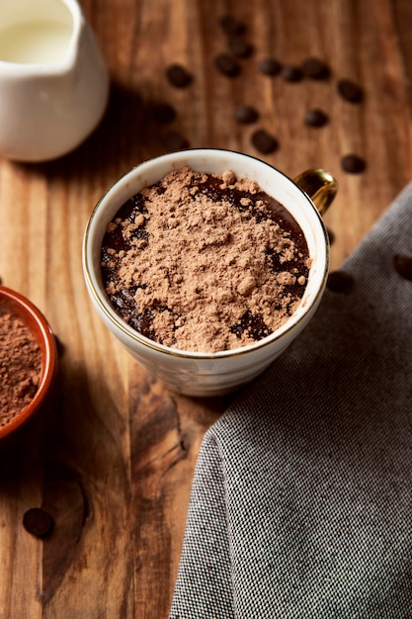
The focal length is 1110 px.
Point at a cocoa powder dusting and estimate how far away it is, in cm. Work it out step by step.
Position in the image: (205, 262)
Edges: (102, 254), (307, 270)
Size in pixels = √((307 − 102)² + (270 − 254)²) = 206 px
Actual size ≈ 7.3 cm
Distance = focal length × actual size ÷ size in pixels = 1110 × 7.3 ÷ 206 = 39.3 cm
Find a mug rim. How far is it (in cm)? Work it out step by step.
Position in the image: (155, 344)
Edges: (82, 249), (325, 279)
Size in pixels = √((325 − 82)² + (279 − 249)²) = 245 px
Actual size ≈ 8.4 cm
Distance = focal length × actual size ÷ size in pixels = 1110 × 8.4 ÷ 245 = 38.1 cm
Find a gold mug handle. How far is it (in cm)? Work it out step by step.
Position in the image: (318, 187)
Edges: (305, 171), (331, 203)
Size in pixels = √((331 − 305)² + (203 − 171)²) = 41 px
Actual size ≈ 1.5 cm
Distance = focal length × actual size ÷ size in pixels = 1110 × 1.5 ÷ 41 = 40.6 cm
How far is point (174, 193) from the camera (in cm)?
40.7
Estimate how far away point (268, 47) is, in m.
0.512
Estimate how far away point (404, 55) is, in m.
0.511
